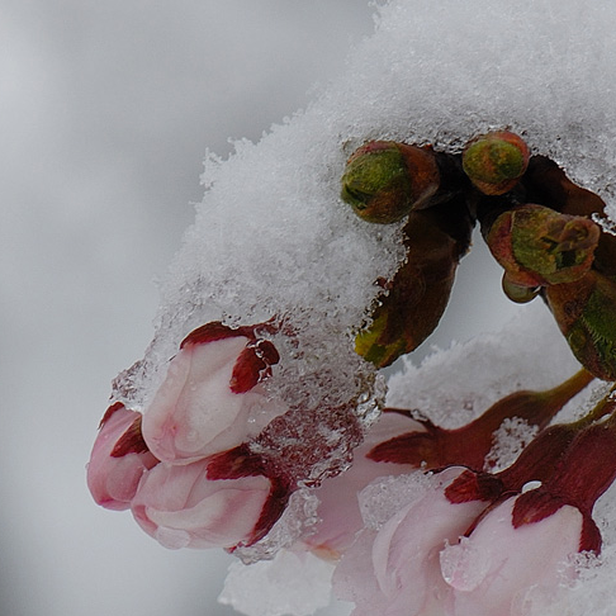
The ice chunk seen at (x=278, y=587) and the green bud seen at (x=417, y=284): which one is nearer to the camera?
green bud
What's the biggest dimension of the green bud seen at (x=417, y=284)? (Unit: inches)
0.6
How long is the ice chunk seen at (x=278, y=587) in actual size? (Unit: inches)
0.4
